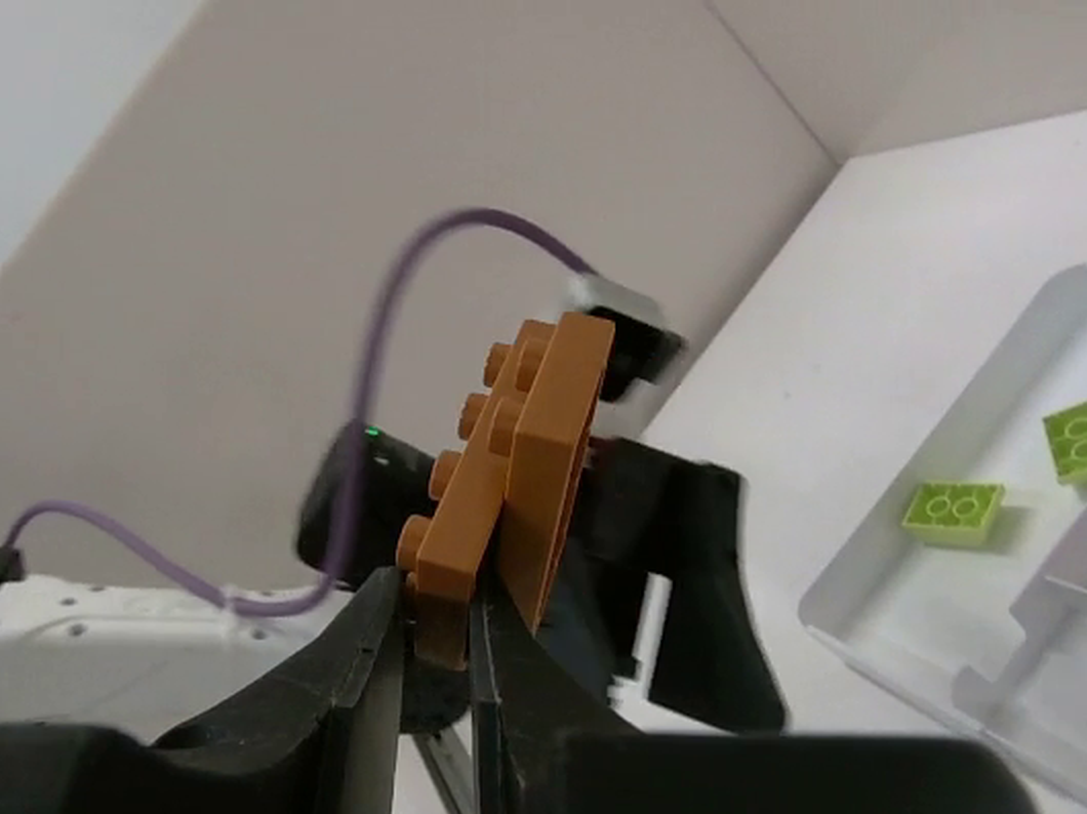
What width must the gripper clear to close on the yellow-green lego at pixel 950,513?
4.8 cm

What's the distance between the tray at pixel 987,636 and the yellow-green lego at pixel 950,513?
7.5 cm

